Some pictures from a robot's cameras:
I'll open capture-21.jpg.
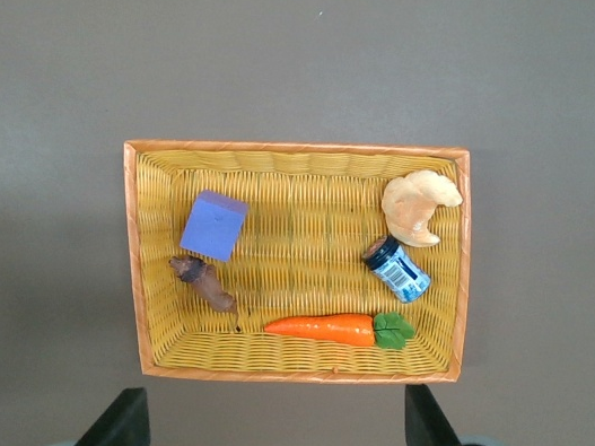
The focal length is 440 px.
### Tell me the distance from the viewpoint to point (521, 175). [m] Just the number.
0.558

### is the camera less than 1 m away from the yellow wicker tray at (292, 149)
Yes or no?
yes

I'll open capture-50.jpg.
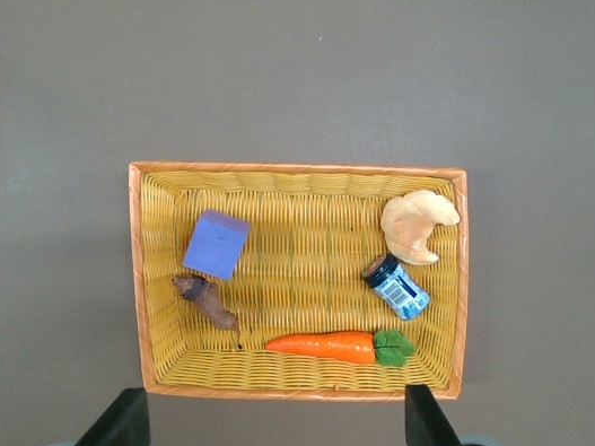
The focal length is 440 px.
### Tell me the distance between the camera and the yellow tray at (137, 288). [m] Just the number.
0.517

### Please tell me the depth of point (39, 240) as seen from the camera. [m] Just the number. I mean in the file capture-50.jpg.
0.588

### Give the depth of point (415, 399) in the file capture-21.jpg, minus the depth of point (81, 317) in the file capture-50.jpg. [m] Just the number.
-0.462

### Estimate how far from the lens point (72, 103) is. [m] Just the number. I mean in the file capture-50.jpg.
0.571

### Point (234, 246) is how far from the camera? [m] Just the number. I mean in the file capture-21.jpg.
0.571

